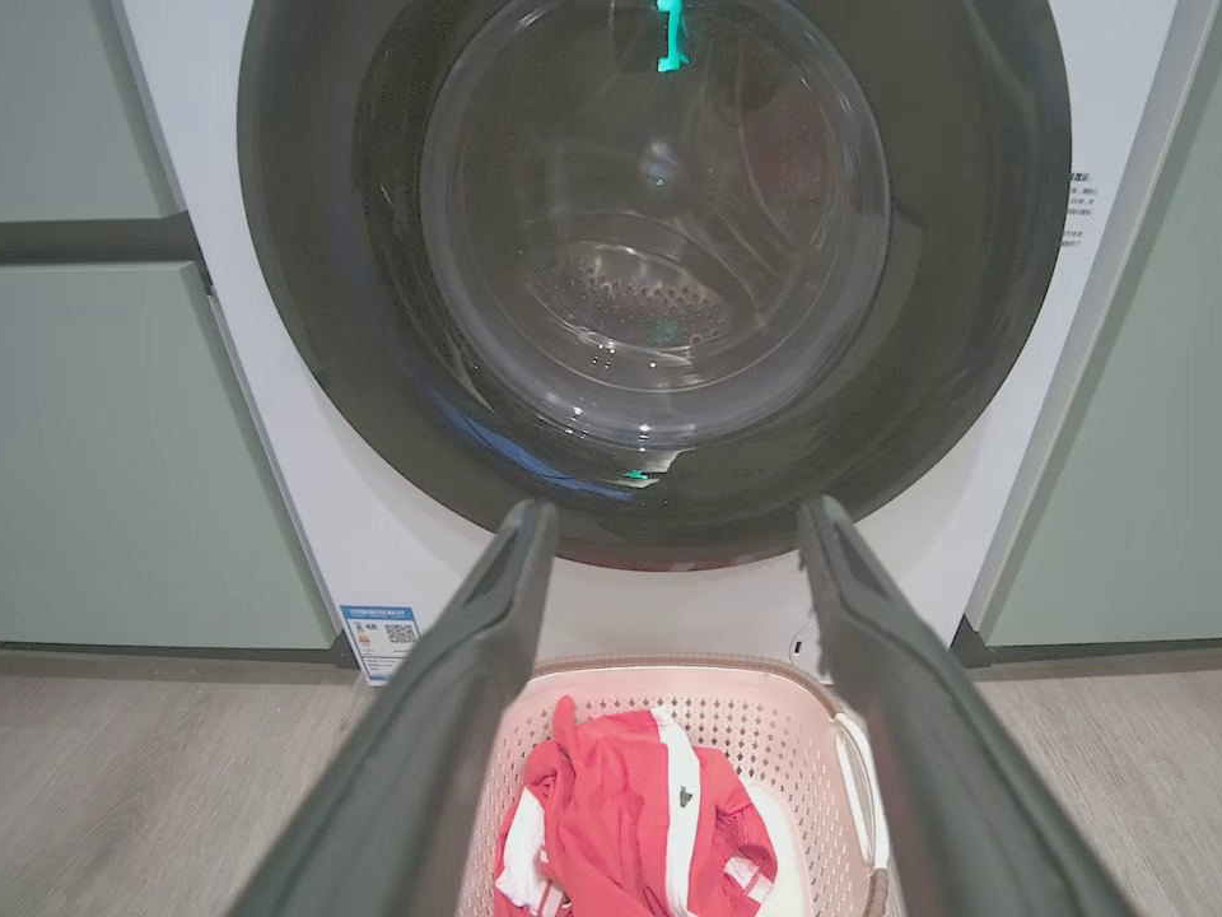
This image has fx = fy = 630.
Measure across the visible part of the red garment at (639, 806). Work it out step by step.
Actual size ≈ 20.1 cm
Opposite edges: (514, 806), (754, 806)
Size in the image = 754 − 514 = 240 px
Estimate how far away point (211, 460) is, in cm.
49.8
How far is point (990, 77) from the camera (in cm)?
33.6
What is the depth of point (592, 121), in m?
0.394
